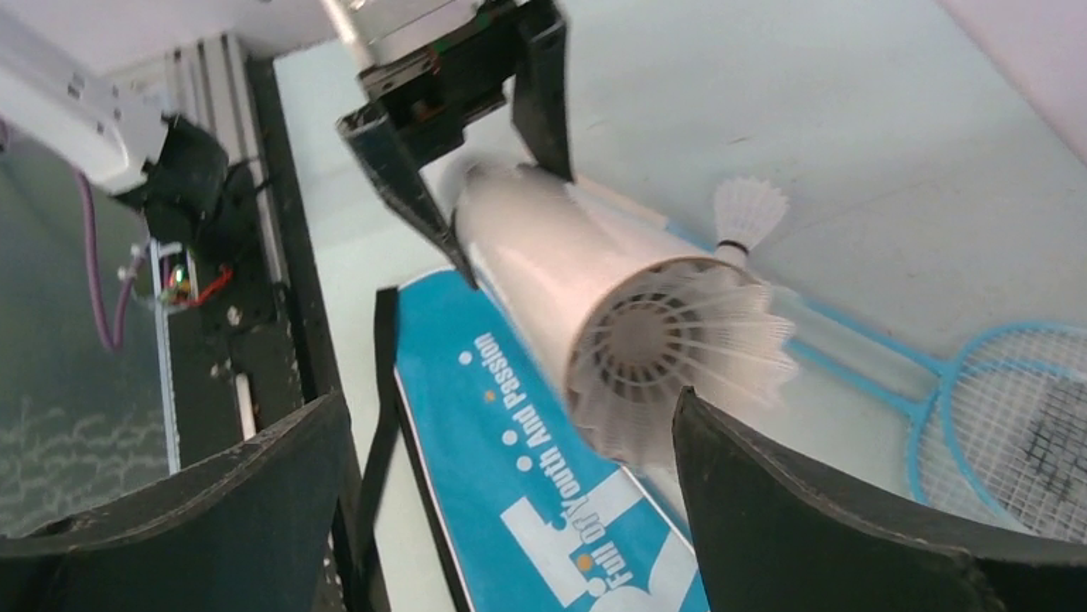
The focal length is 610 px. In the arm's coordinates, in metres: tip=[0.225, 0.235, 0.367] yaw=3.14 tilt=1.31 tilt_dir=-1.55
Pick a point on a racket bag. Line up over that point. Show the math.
Racket bag: pixel (566, 554)
Where the gripper would land: (556, 546)
Gap right in the image ≈ 0.007 m
Gap up in the image ≈ -0.006 m
Image right, in the arm's axes = (cos(yaw), sin(yaw)) = (cos(3.14), sin(3.14)) = (-1.000, 0.002)
Image up, in the arm's axes = (-sin(yaw), cos(yaw)) = (-0.002, -1.000)
Move = gap right × image right + gap up × image up = 0.007 × (-1.000, 0.002) + (-0.006) × (-0.002, -1.000) = (-0.007, 0.006) m
Target = tip + move = (0.225, 0.235) + (-0.007, 0.006) = (0.218, 0.241) m
Length of the move = √((-0.007)² + 0.006²) = 0.009 m
Lined up to begin with (within 0.02 m)? 0.009 < 0.02, so yes
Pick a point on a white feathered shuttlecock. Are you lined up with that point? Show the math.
White feathered shuttlecock: pixel (683, 331)
Where the gripper would land: (556, 546)
Gap right in the image ≈ 0.051 m
Gap up in the image ≈ 0.035 m
Image right, in the arm's axes = (cos(yaw), sin(yaw)) = (cos(3.14), sin(3.14)) = (-1.000, 0.002)
Image up, in the arm's axes = (-sin(yaw), cos(yaw)) = (-0.002, -1.000)
Move = gap right × image right + gap up × image up = 0.051 × (-1.000, 0.002) + 0.035 × (-0.002, -1.000) = (-0.051, -0.035) m
Target = tip + move = (0.225, 0.235) + (-0.051, -0.035) = (0.174, 0.200) m
Length of the move = √((-0.051)² + (-0.035)²) = 0.062 m
Lined up (within 0.02 m)? 0.062 ≥ 0.02, so no
